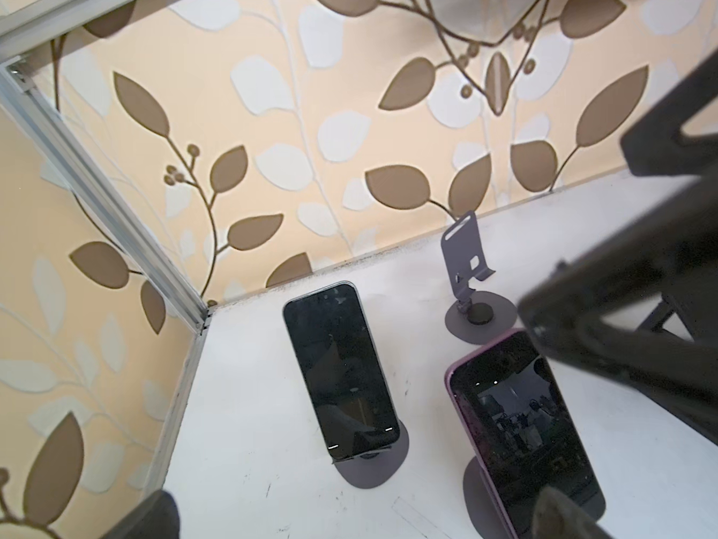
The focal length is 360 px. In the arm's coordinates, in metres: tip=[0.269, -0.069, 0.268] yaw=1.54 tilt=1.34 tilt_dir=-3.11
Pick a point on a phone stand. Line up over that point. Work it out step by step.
Phone stand: at (481, 314)
Going straight down, the gripper lands: below the image
Error right in the image ≈ 0.101 m
Error up in the image ≈ 0.298 m
Image right, in the arm's axes = (cos(yaw), sin(yaw)) = (cos(1.54), sin(1.54)) = (0.031, 1.000)
Image up, in the arm's axes = (-sin(yaw), cos(yaw)) = (-1.000, 0.031)
Move = error right * image right + error up * image up = 0.101 * (0.031, 1.000) + 0.298 * (-1.000, 0.031) = (-0.295, 0.110) m
New position = tip + move = (0.269, -0.069) + (-0.295, 0.110) = (-0.026, 0.041) m
Length of the move = sqrt((-0.295)^2 + 0.110^2) = 0.315 m
Already lined up (within 0.02 m)? 0.315 >= 0.02, so no
